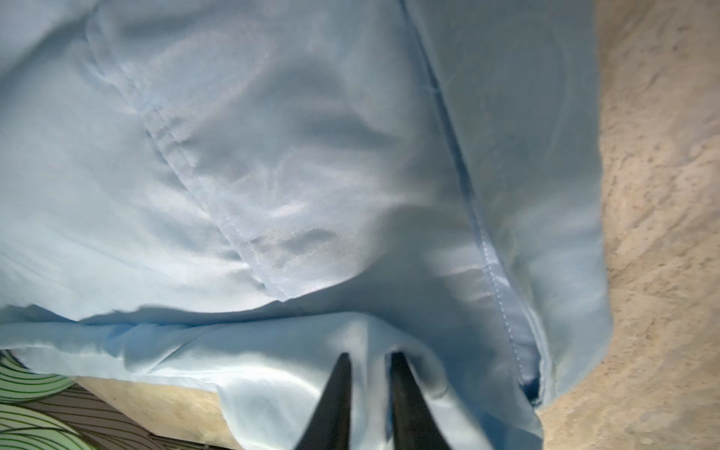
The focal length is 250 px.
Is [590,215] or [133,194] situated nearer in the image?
[590,215]

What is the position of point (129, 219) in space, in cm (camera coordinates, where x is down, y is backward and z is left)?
(-0.1, -12.8, 12.2)

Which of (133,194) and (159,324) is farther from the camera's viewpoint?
(159,324)

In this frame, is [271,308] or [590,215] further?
[271,308]

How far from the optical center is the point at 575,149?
3.00 inches

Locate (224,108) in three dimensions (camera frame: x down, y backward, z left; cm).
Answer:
(-3.8, -9.1, 5.2)

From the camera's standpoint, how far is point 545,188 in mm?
82

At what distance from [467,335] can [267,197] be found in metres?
0.104

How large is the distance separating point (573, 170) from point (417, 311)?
0.250 feet

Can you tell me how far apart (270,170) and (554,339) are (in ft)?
0.436

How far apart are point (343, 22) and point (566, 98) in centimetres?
6.5

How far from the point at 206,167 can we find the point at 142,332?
167 mm

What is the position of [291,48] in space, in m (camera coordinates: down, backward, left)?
(-0.050, -0.077, 0.024)

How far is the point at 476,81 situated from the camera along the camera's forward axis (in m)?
0.073

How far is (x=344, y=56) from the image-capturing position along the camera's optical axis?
2.97 inches

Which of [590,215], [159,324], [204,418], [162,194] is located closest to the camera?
[590,215]

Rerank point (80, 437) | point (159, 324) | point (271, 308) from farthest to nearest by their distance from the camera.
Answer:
point (80, 437)
point (159, 324)
point (271, 308)

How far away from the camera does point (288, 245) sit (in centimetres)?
11.5

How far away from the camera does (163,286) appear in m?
0.156

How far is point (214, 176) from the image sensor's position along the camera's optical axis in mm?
105

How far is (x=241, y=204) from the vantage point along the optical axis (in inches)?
4.26

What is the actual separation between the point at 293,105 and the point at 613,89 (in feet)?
0.306

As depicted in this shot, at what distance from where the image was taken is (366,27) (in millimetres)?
71
